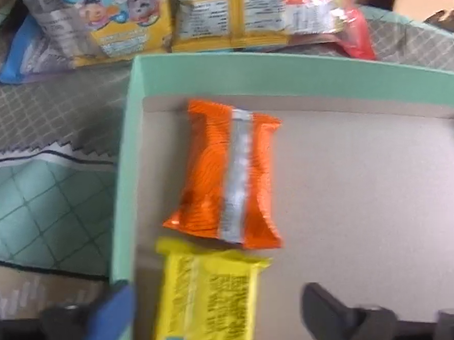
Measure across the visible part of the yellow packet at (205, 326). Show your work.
True size ≈ 5.0 cm
Opposite edges: (157, 318), (252, 335)
Size in pixels = sqrt((252 - 157)^2 + (335 - 318)^2) = 97 px
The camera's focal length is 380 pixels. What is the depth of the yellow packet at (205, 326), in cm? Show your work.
Depth = focal length * true size / size in pixels = 380 * 5.0 / 97 = 19.6 cm
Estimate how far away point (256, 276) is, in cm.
20.5
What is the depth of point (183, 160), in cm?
26.8
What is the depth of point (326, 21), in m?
0.323
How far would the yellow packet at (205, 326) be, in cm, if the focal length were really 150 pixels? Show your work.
Depth = focal length * true size / size in pixels = 150 * 5.0 / 97 = 7.7 cm
